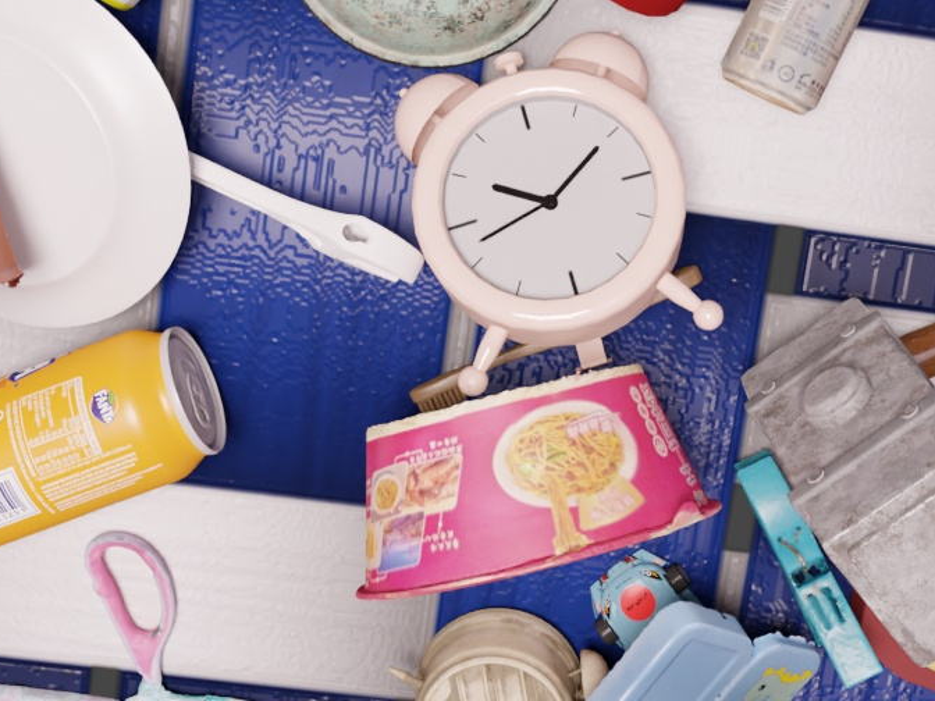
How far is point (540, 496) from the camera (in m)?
0.576
